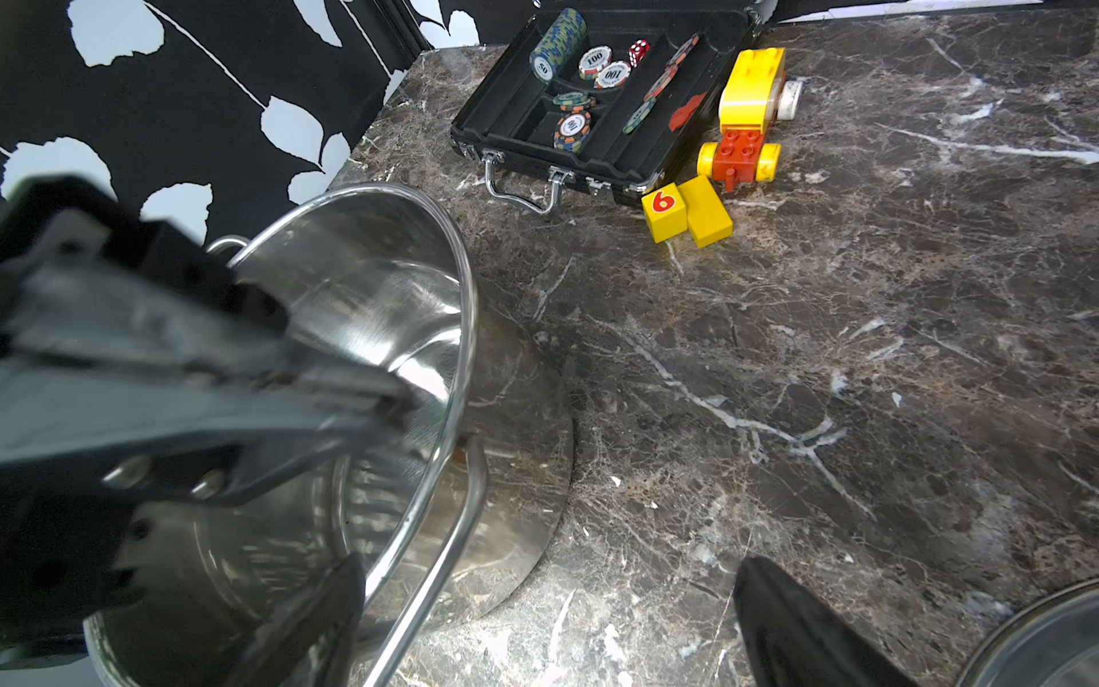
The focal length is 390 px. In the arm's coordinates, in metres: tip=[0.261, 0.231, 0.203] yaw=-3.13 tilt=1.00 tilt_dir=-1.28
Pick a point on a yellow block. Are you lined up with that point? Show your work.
Yellow block: at (707, 218)
Spot straight below the gripper: (659, 571)
Offset right in the image ≈ 0.072 m
Offset up in the image ≈ 0.242 m
Image right, in the arm's axes = (cos(yaw), sin(yaw)) = (cos(-3.13), sin(-3.13)) = (-1.000, -0.012)
Image up, in the arm's axes = (-sin(yaw), cos(yaw)) = (0.012, -1.000)
Move = offset right × image right + offset up × image up = 0.072 × (-1.000, -0.012) + 0.242 × (0.012, -1.000) = (-0.069, -0.243) m
New position = tip + move = (0.261, 0.231) + (-0.069, -0.243) = (0.192, -0.012) m
Length of the move = √((-0.069)² + (-0.243)²) = 0.253 m
Lined up (within 0.02 m)? 0.253 ≥ 0.02, so no
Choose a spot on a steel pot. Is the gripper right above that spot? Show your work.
Steel pot: at (364, 261)
Spot straight below the gripper: (659, 571)
Offset right in the image ≈ -0.169 m
Offset up in the image ≈ 0.185 m
Image right, in the arm's axes = (cos(yaw), sin(yaw)) = (cos(-3.13), sin(-3.13)) = (-1.000, -0.012)
Image up, in the arm's axes = (-sin(yaw), cos(yaw)) = (0.012, -1.000)
Move = offset right × image right + offset up × image up = -0.169 × (-1.000, -0.012) + 0.185 × (0.012, -1.000) = (0.171, -0.183) m
New position = tip + move = (0.261, 0.231) + (0.171, -0.183) = (0.432, 0.048) m
Length of the move = √(0.171² + (-0.183)²) = 0.250 m
Lined up (within 0.02 m)? 0.250 ≥ 0.02, so no
